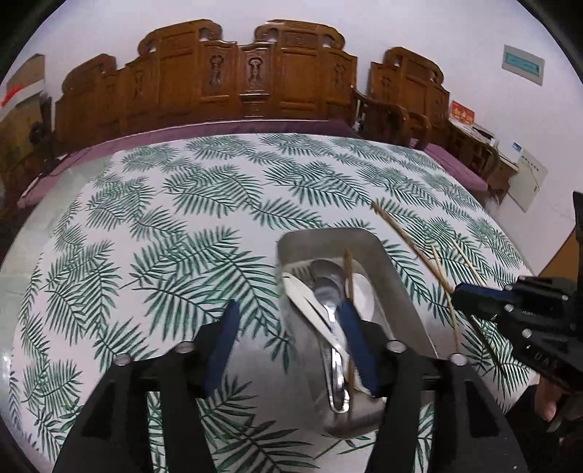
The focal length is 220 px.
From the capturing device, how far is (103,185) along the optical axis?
0.385 meters

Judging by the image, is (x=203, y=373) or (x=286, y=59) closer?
(x=203, y=373)

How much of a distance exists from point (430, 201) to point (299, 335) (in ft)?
1.431

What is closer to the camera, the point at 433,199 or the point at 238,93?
the point at 433,199

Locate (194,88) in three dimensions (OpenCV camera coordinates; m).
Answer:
(-0.537, -0.884, 0.927)

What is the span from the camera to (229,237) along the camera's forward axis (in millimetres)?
305

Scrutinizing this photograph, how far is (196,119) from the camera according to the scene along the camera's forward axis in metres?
1.026

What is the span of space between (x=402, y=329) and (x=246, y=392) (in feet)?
0.566

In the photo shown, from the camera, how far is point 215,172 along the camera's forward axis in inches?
16.79

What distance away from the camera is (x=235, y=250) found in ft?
0.953

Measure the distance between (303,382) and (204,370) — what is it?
152 millimetres

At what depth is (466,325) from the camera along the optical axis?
0.231 meters

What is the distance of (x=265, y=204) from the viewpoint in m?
0.364

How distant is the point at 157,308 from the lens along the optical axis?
0.218m

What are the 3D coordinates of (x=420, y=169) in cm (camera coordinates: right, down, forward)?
(39.1, -23.5, 56.7)

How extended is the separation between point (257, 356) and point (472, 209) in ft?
2.059

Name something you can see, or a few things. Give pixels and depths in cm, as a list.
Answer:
- brown chopstick (349, 277): 25.6 cm
- metal tray (385, 283): 24.0 cm
